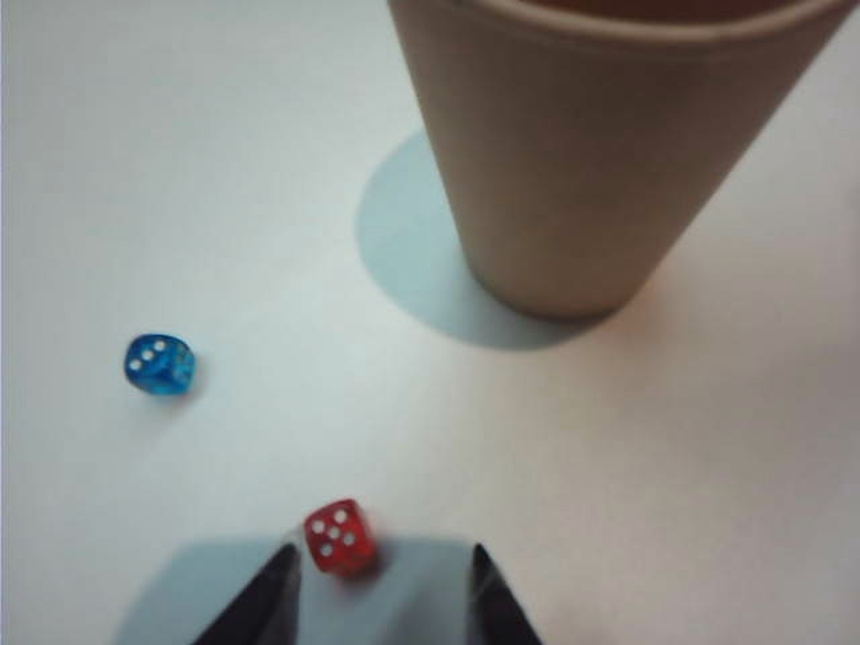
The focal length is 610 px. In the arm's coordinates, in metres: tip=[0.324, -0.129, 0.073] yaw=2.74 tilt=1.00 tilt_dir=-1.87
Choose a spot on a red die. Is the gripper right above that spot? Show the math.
Red die: at (339, 536)
Spot straight below the gripper: (426, 591)
Offset right in the picture ≈ -0.017 m
Offset up in the picture ≈ 0.009 m
Picture right, in the arm's axes = (cos(yaw), sin(yaw)) = (cos(2.74), sin(2.74)) = (-0.920, 0.391)
Picture up, in the arm's axes = (-sin(yaw), cos(yaw)) = (-0.391, -0.920)
Move = offset right × picture right + offset up × picture up = -0.017 × (-0.920, 0.391) + 0.009 × (-0.391, -0.920) = (0.012, -0.015) m
Target = tip + move = (0.324, -0.129) + (0.012, -0.015) = (0.336, -0.144) m
Length of the move = √(0.012² + (-0.015)²) = 0.019 m
Lined up (within 0.02 m)? 0.019 < 0.02, so yes
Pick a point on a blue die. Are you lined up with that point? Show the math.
Blue die: at (159, 362)
Spot straight below the gripper: (426, 591)
Offset right in the picture ≈ -0.062 m
Offset up in the picture ≈ 0.048 m
Picture right, in the arm's axes = (cos(yaw), sin(yaw)) = (cos(2.74), sin(2.74)) = (-0.920, 0.391)
Picture up, in the arm's axes = (-sin(yaw), cos(yaw)) = (-0.391, -0.920)
Move = offset right × picture right + offset up × picture up = -0.062 × (-0.920, 0.391) + 0.048 × (-0.391, -0.920) = (0.038, -0.068) m
Target = tip + move = (0.324, -0.129) + (0.038, -0.068) = (0.362, -0.197) m
Length of the move = √(0.038² + (-0.068)²) = 0.078 m
Lined up (within 0.02 m)? 0.078 ≥ 0.02, so no
